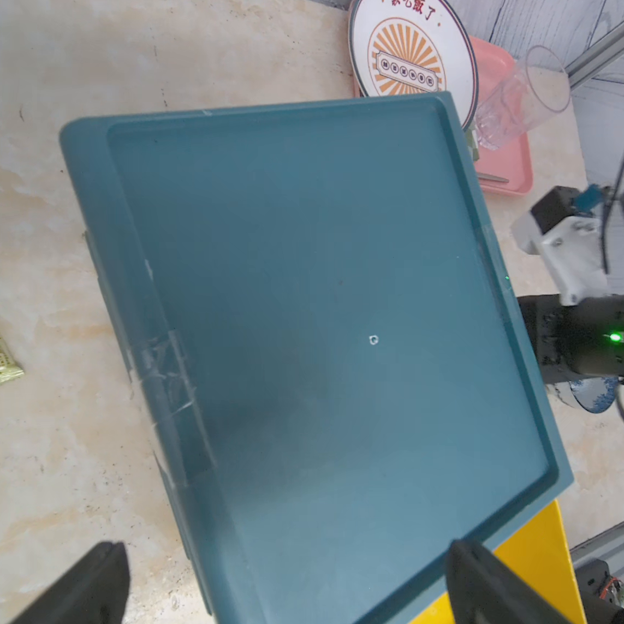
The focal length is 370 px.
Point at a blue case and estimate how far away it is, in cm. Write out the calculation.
Location: (313, 307)
Edges: (249, 108), (412, 619)
Span in pixels = √((412 - 249)² + (619 - 108)²) = 536 px
True span ≈ 19.8 cm
Depth = focal length · true span / span in pixels = 370 · 19.8 / 536 = 13.7 cm
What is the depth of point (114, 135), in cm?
12.3
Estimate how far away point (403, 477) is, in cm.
15.6
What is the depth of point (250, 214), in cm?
14.1
